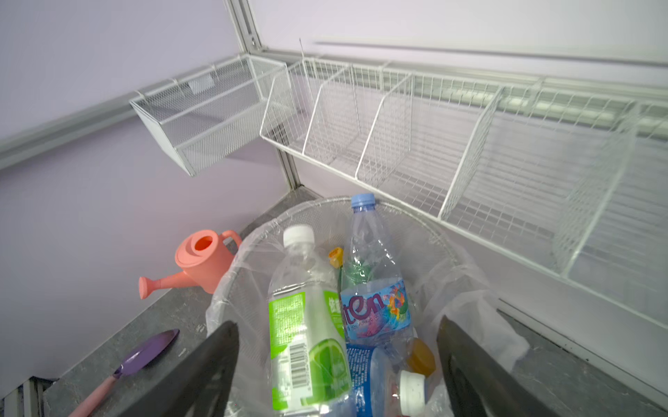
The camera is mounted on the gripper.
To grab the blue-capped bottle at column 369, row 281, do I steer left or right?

Right.

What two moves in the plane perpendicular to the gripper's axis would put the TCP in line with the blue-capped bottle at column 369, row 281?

Right: 0.040 m / down: 0.116 m.

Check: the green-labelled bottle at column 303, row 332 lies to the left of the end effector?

Yes.

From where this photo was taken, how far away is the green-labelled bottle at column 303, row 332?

About 0.209 m.

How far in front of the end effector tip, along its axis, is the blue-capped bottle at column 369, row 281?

About 0.144 m.

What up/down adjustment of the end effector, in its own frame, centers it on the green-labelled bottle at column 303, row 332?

Down: 0.105 m.

